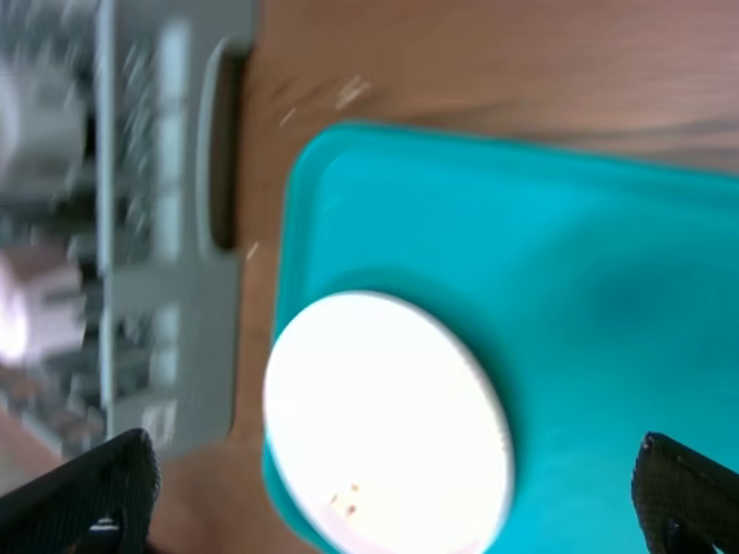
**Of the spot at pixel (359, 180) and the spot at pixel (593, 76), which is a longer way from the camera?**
the spot at pixel (359, 180)

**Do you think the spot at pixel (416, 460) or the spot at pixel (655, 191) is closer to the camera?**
the spot at pixel (655, 191)

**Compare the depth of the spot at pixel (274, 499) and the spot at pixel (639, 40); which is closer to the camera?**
the spot at pixel (639, 40)

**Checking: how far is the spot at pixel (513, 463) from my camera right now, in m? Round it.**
0.29 metres

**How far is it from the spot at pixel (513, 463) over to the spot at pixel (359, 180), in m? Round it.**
0.20 metres

